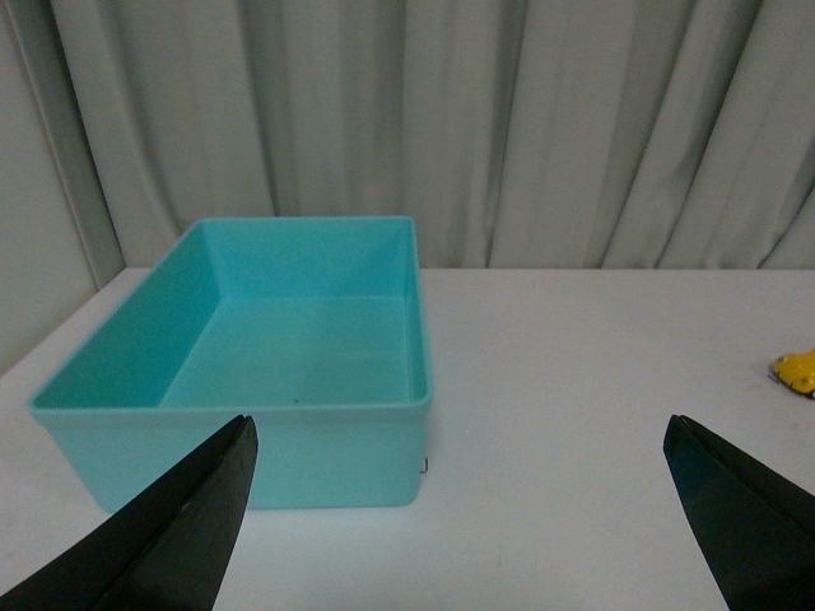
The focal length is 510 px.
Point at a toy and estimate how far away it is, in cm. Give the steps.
Pixel: (796, 371)
Opposite edges: (793, 353), (793, 390)
Size in pixels = 390 - 353 = 37 px
Real size: about 3.8 cm
Depth = focal length * real size / size in pixels = 510 * 3.8 / 37 = 52.4 cm
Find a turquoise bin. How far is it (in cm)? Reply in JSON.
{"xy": [301, 320], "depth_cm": 59.6}
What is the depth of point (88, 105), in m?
0.544
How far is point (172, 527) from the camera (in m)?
0.071
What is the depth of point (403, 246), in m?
0.587
